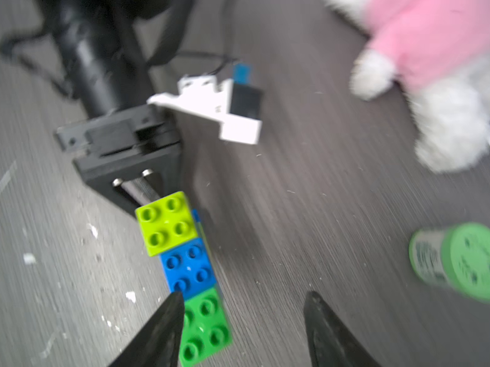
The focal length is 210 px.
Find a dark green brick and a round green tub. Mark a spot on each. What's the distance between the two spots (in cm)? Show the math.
Dark green brick: at (208, 319), depth ≈ 12.6 cm
Round green tub: at (466, 262), depth ≈ 20.8 cm
Gap across the image ≈ 24.1 cm
Depth gap = 20.8 − 12.6 = 8.2 cm
Straight-line distance = √(gap across the image² + depth gap²) = √(24.1² + 8.2²) = 25.5 cm
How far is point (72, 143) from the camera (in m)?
0.13
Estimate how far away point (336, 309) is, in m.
0.23
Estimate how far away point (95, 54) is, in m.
0.14
